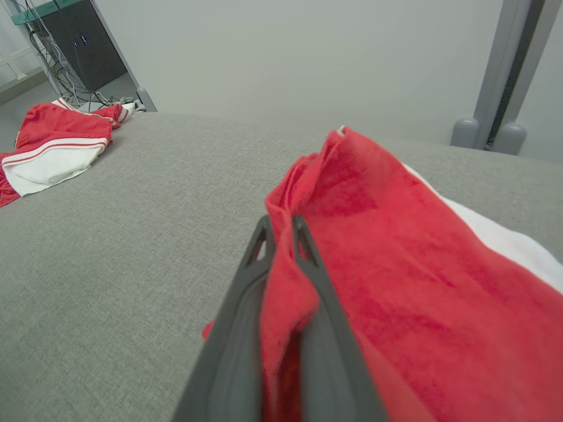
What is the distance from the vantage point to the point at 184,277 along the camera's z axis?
8.54 inches

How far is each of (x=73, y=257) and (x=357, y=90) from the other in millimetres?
542

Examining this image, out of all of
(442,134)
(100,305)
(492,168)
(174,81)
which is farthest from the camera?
(174,81)

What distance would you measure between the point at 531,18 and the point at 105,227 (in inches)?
23.80

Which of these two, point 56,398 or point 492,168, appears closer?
point 56,398

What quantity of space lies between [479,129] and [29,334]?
660 millimetres

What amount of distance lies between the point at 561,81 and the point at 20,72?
2.96 metres

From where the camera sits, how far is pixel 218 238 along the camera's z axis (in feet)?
0.78

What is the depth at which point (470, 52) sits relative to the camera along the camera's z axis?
0.43 meters

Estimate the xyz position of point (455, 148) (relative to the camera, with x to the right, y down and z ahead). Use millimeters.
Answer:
(174, -63, 280)

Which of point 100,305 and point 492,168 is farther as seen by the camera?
point 492,168

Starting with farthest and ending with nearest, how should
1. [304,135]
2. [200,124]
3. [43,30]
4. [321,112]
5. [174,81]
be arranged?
[43,30] → [174,81] → [321,112] → [200,124] → [304,135]

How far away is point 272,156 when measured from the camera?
1.038 feet

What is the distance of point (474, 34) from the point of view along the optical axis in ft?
1.35

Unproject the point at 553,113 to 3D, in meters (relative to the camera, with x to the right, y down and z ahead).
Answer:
(0.427, -0.153, 0.423)

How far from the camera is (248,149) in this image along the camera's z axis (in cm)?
34.0

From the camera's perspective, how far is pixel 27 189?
36.9 cm

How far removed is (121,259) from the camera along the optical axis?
9.61 inches

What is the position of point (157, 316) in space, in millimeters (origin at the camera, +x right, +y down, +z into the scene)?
(-86, 73, 199)

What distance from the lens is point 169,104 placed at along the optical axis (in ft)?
3.14

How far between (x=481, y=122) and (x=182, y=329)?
564mm

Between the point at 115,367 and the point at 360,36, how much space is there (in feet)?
1.89

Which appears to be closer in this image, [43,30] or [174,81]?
[174,81]
